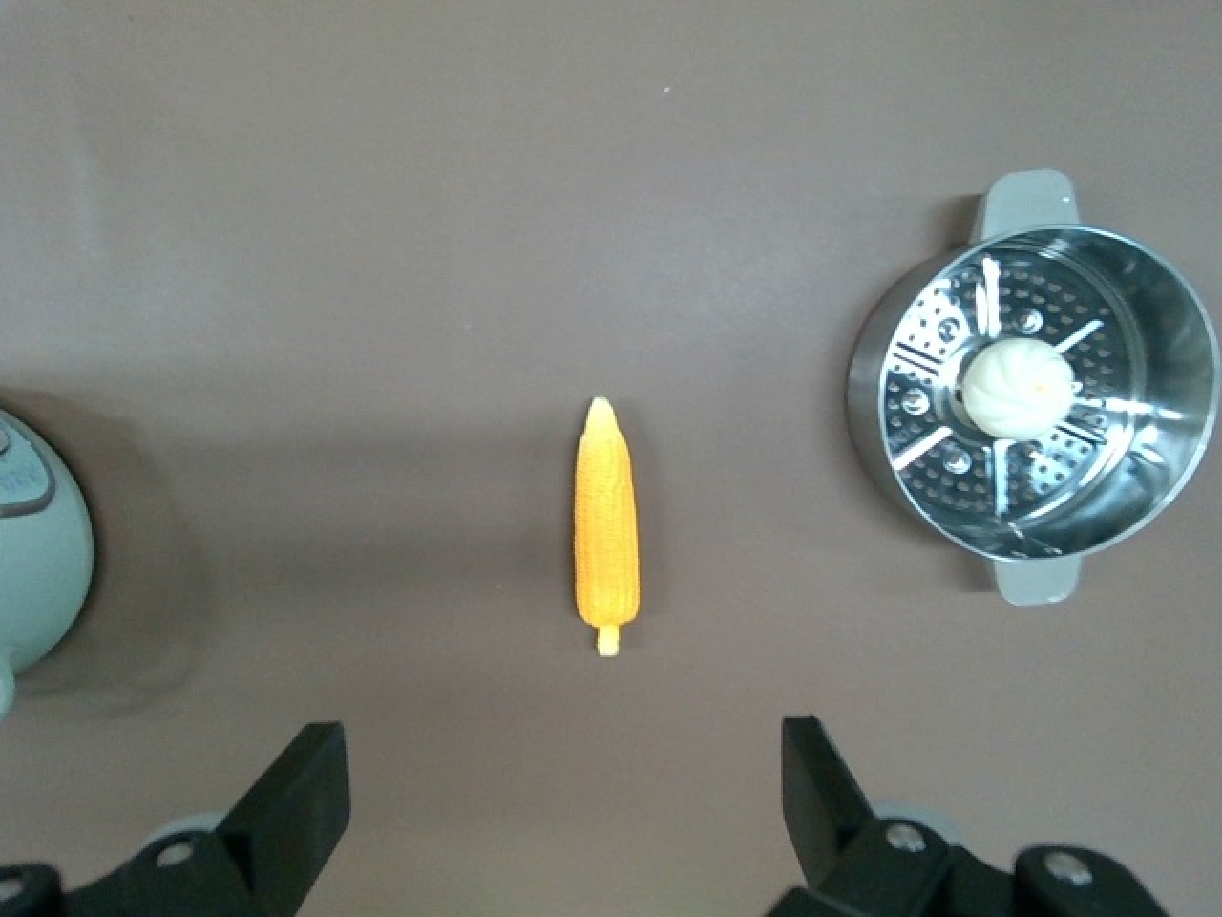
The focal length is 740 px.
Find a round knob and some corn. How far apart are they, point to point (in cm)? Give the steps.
Round knob: pixel (1020, 383), depth ~ 54.4 cm
Corn: pixel (604, 505), depth ~ 56.7 cm
Offset in the image plane ~ 32.2 cm
Depth offset = 56.7 - 54.4 = 2.3 cm
Distance = sqrt(offset in the image plane**2 + depth offset**2) = sqrt(32.2**2 + 2.3**2) = 32.3 cm
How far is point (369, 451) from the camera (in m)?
0.605
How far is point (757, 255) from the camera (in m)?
0.576
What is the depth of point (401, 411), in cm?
60.0
